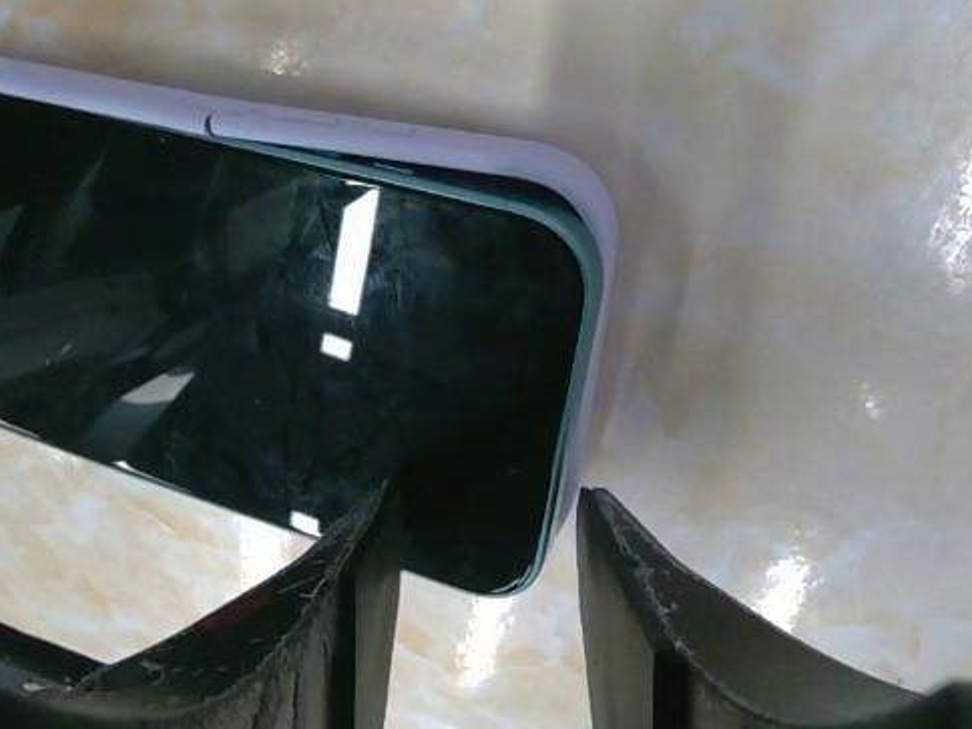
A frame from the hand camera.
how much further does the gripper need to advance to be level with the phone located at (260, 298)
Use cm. 2.2
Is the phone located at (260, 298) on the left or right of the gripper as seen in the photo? left
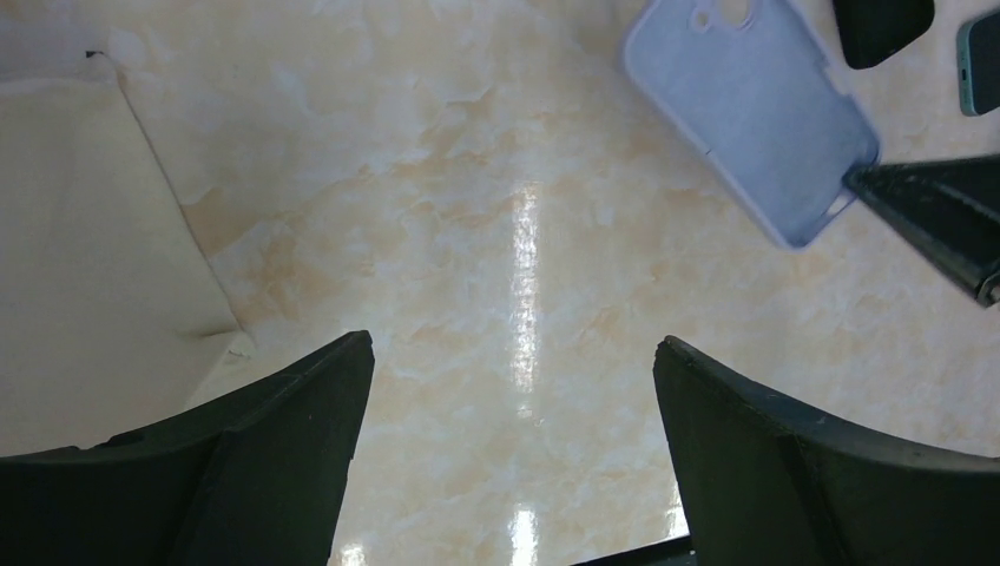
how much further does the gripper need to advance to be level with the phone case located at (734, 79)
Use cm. 14.1
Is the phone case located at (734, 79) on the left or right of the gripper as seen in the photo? right
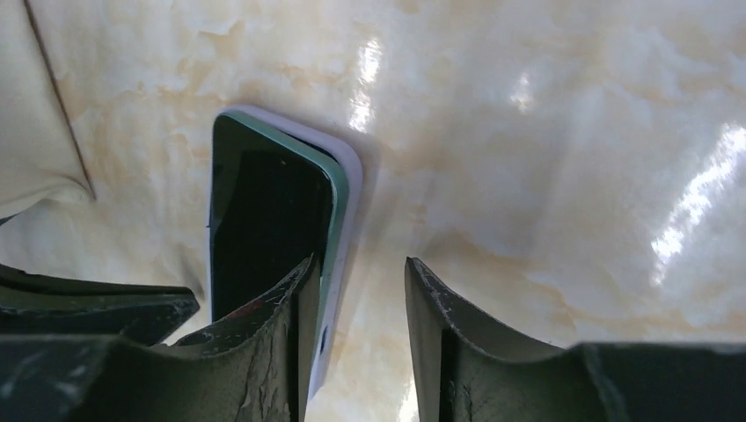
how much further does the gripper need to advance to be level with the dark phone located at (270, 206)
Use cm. 2.4
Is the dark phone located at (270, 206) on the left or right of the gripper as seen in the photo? left
